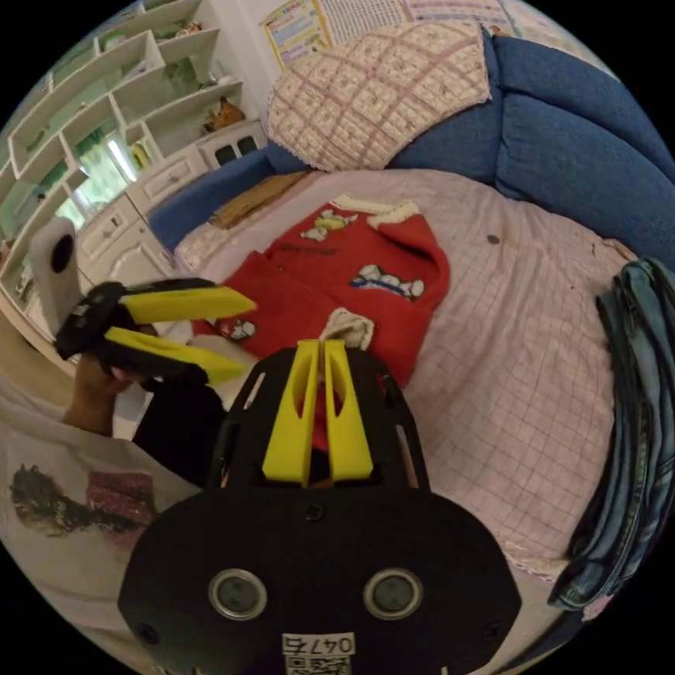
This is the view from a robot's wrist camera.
From where this photo was taken, how far away is the surface at (299,154)? Give it in cm. Return JSON.
Answer: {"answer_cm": 143.7}
Depth of the surface at (471,298) from the viewer? Give it in cm. Return JSON.
Answer: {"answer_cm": 51.6}
How far off is the surface at (381,249) from whoever took this picture? Give it in cm. Return JSON.
Answer: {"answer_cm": 70.8}
how far is it the surface at (316,203) to the surface at (381,249)
Give it in cm. Return JSON.
Answer: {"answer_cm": 67.5}
Is the surface at (391,250) nearer to the camera than the surface at (316,203), or the other way round? Return JSON.
Answer: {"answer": "surface at (391,250)"}
Tell me the distance from the viewpoint to the surface at (204,199). Give it in cm. Return JSON.
Answer: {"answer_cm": 163.0}
The surface at (420,311) — depth? Give it in cm. Return JSON.
Answer: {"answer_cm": 49.4}
